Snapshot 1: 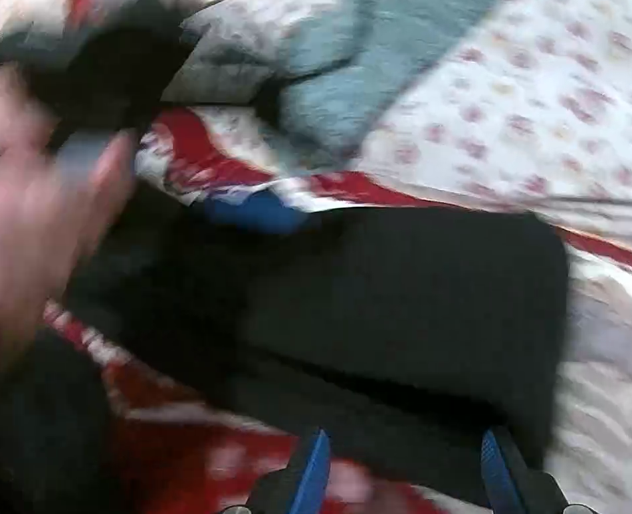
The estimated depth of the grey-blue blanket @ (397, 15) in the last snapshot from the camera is 586 millimeters.
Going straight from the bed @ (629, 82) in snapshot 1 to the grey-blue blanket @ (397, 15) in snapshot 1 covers 372 millimeters.
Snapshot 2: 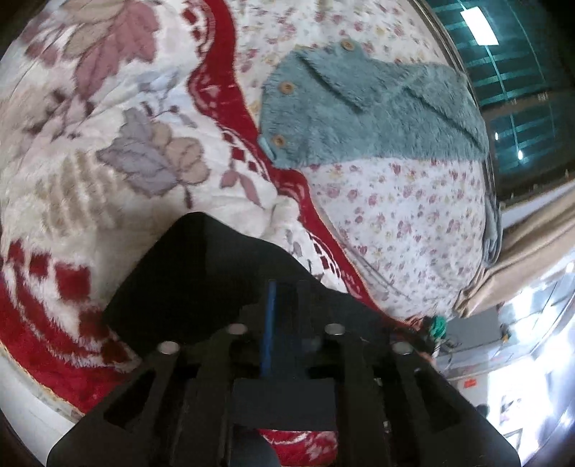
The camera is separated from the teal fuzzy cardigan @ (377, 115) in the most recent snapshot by 418 millimeters.
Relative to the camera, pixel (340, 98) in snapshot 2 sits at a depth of 392 millimeters.
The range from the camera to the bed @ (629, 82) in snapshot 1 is 420 millimeters.
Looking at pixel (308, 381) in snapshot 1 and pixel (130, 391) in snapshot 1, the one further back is pixel (130, 391) in snapshot 1.
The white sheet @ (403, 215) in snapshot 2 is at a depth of 564 millimeters.
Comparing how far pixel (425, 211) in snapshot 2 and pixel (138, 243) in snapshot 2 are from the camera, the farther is pixel (425, 211) in snapshot 2.
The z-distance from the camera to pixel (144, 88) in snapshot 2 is 188 millimeters.
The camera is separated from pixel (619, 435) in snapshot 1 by 137 millimeters.
